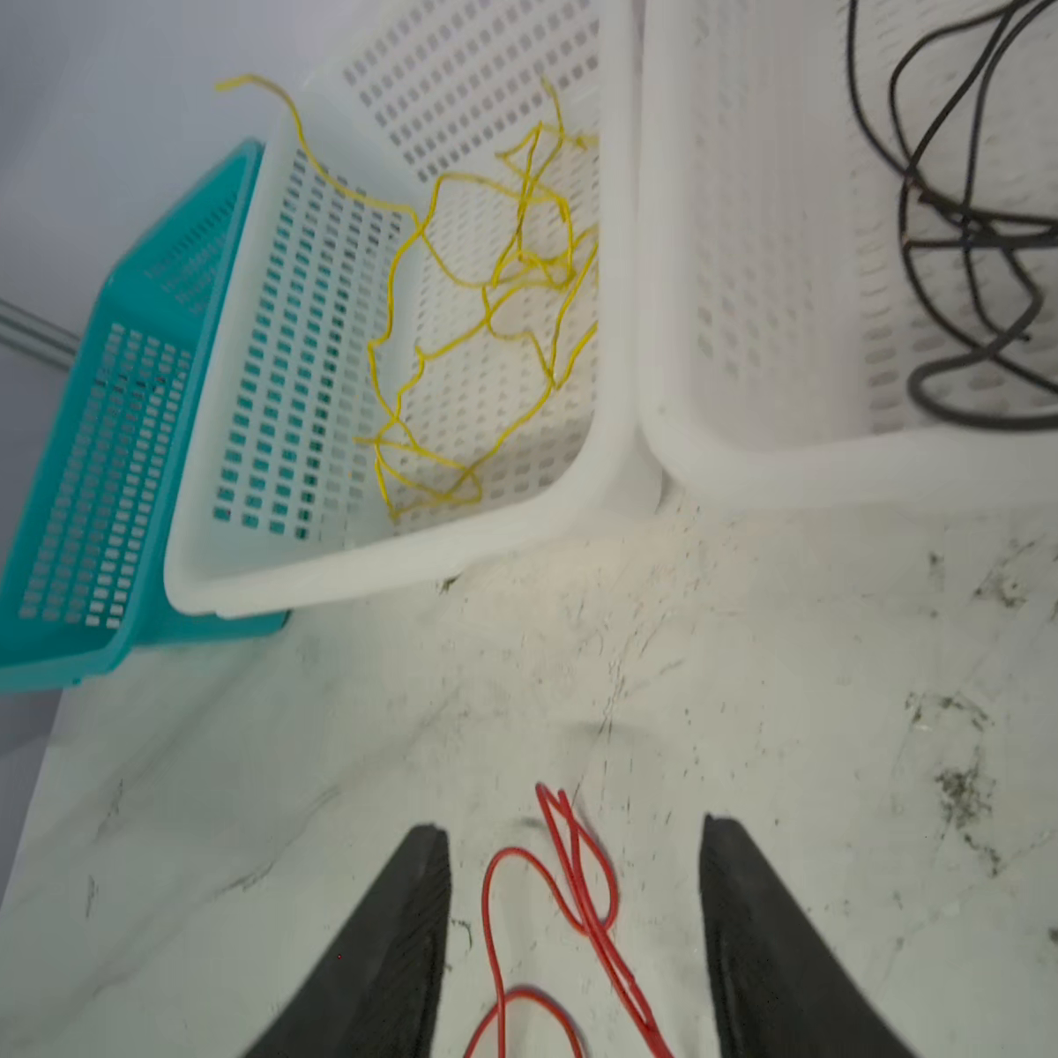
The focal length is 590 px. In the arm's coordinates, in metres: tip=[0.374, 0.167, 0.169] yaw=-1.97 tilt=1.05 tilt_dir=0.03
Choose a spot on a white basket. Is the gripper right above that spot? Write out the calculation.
White basket: at (786, 332)
Where the gripper would land: (806, 828)
Gap right in the image ≈ 0.032 m (measured parallel to the ground, though from here the point appears left of the landing spot)
Gap up in the image ≈ 0.149 m
Image right, in the arm's axes = (cos(yaw), sin(yaw)) = (cos(-1.97), sin(-1.97)) = (-0.389, -0.921)
Image up, in the arm's axes = (-sin(yaw), cos(yaw)) = (0.921, -0.389)
Move = gap right · image right + gap up · image up = 0.032 · (-0.389, -0.921) + 0.149 · (0.921, -0.389) = (0.125, -0.087) m
Target = tip + move = (0.374, 0.167) + (0.125, -0.087) = (0.499, 0.080) m
Distance to move = √(0.125² + (-0.087)²) = 0.152 m
Lined up (within 0.02 m)? 0.152 ≥ 0.02, so no
